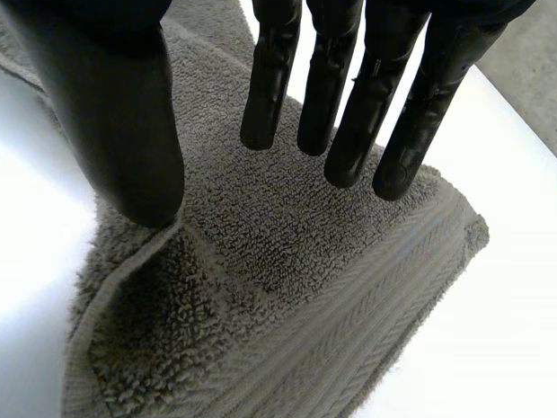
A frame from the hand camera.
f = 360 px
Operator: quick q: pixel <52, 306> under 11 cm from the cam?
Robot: No
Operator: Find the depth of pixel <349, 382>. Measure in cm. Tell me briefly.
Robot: In this image, the depth of pixel <349, 382> is roughly 17.6 cm.
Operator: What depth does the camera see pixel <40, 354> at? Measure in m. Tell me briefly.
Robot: The camera sees pixel <40, 354> at a depth of 0.145 m.
